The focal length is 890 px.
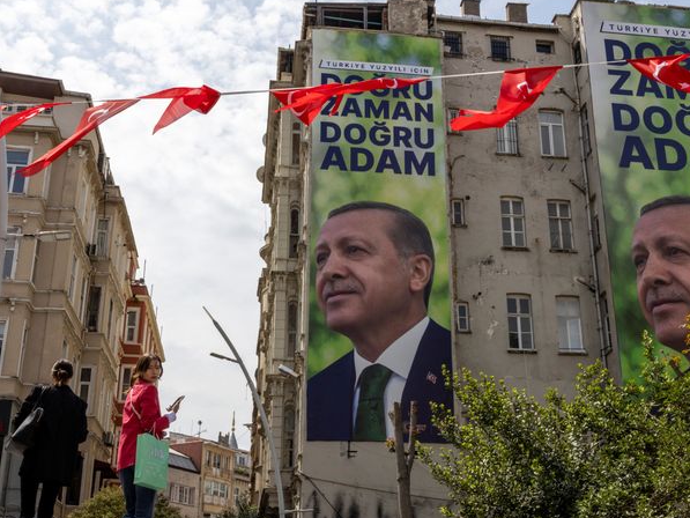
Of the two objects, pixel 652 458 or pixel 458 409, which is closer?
pixel 652 458

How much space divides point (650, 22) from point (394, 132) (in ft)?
40.8

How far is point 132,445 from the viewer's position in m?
8.48

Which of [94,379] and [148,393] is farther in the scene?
[94,379]

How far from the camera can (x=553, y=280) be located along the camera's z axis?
3483cm

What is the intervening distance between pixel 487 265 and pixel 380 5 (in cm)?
1323

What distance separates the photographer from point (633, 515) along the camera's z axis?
12769mm

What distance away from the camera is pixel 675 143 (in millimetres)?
35591

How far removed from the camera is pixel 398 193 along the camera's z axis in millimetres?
34175

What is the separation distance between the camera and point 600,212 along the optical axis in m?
35.0

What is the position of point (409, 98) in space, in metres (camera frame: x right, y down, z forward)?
(2.60, -6.42, 35.87)

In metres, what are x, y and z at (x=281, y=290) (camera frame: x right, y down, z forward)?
(-2.69, 1.35, 37.90)

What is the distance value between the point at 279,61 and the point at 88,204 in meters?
13.0

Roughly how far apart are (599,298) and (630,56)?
34.6ft

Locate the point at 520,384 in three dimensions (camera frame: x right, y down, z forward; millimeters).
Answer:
(6580, 4696, 33160)

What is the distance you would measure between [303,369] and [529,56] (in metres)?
17.3

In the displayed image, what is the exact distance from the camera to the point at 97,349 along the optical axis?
44.0 m

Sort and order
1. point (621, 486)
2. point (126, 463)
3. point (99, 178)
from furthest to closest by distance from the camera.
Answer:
point (99, 178)
point (621, 486)
point (126, 463)

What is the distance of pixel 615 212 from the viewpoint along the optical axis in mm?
34446

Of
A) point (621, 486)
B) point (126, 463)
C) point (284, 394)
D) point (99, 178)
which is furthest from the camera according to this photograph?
point (99, 178)

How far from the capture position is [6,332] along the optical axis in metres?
35.1

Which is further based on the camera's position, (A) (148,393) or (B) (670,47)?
(B) (670,47)

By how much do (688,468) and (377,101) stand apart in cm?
2524
